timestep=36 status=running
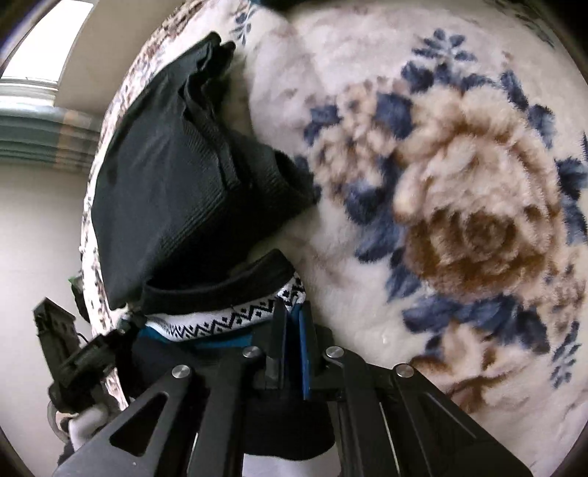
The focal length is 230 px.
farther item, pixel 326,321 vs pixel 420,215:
pixel 326,321
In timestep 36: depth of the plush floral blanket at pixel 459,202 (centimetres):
9.1
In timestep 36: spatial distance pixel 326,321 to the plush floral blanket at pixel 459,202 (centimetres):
10.4
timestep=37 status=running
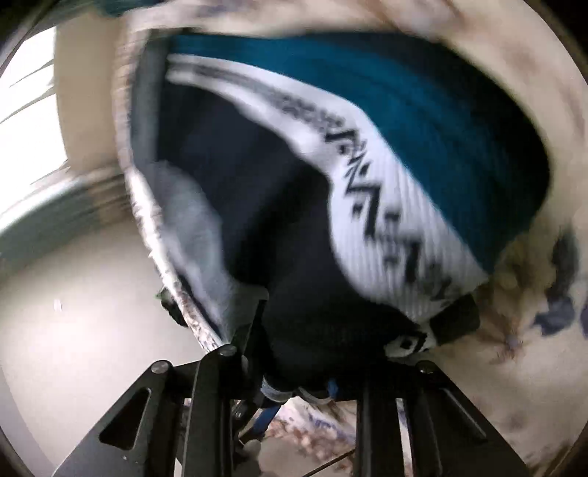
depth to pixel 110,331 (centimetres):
148.2
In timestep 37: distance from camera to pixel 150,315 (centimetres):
178.1
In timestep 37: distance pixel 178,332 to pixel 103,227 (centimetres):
143.8
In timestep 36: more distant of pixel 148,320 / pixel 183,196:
pixel 148,320
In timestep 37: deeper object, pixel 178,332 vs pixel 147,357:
pixel 178,332
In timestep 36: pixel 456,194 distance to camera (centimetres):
9.2
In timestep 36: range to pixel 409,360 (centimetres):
10.5
